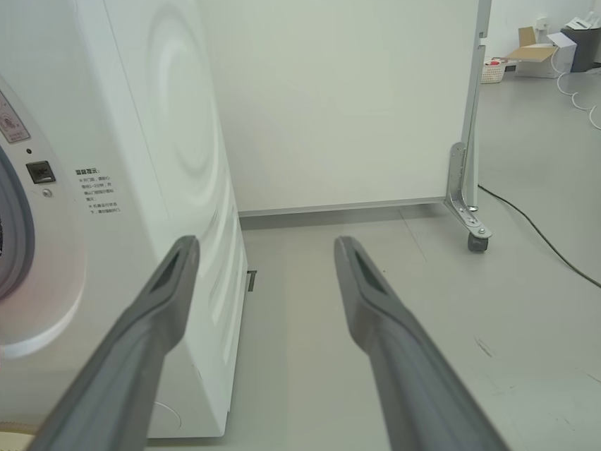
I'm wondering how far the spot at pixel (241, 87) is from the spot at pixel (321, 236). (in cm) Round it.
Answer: It comes to 46 cm.
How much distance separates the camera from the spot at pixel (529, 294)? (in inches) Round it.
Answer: 31 in, roughly.
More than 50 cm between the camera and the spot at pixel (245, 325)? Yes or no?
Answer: Yes
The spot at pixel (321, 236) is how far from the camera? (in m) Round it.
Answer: I'd estimate 1.04 m.
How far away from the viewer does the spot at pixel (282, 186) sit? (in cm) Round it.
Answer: Roughly 96 cm.
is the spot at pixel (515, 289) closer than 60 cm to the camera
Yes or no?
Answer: No
